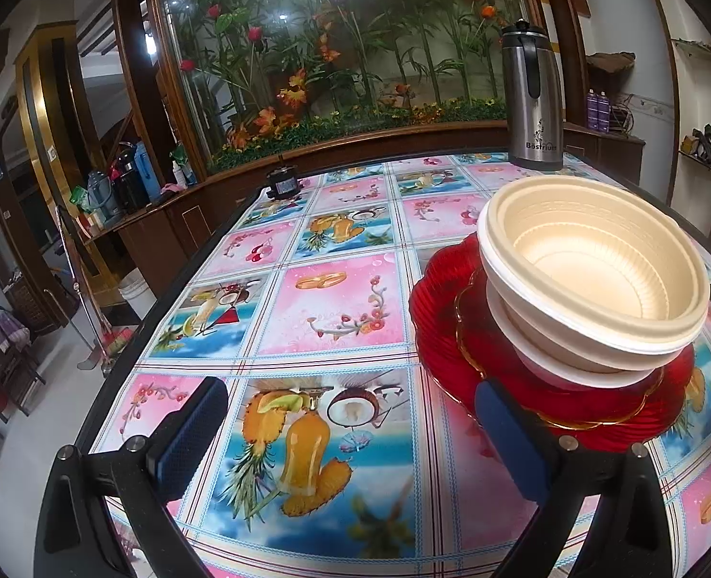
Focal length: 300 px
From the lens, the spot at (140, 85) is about 94.6 centimetres away.
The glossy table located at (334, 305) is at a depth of 26.6 centimetres.
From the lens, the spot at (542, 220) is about 17.0 centimetres away.
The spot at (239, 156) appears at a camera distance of 125.1 centimetres.
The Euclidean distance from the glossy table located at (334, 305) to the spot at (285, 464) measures 14.8 centimetres.
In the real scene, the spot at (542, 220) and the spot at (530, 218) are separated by 1.3 centimetres, point to point.
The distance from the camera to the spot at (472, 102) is 111.4 centimetres.
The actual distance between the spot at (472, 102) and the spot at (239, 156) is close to 115.1 centimetres.
